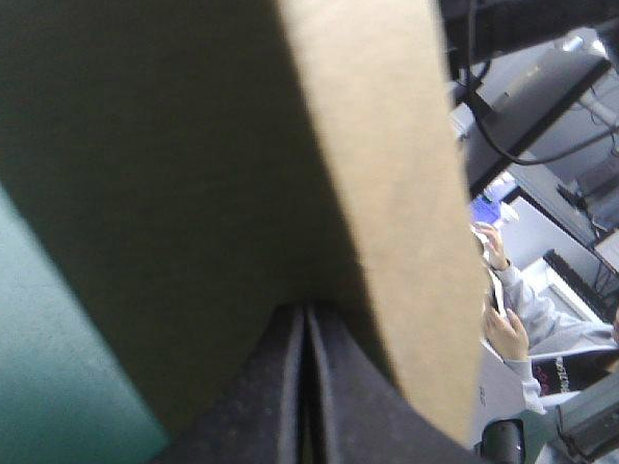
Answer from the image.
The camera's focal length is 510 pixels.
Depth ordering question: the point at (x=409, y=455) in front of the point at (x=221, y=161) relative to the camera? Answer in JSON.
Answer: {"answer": true}
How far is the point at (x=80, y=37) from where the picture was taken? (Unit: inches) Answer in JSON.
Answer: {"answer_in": 4.2}
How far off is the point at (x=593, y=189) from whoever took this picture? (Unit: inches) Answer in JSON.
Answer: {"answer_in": 80.3}
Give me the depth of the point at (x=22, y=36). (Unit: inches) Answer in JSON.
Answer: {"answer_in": 4.4}
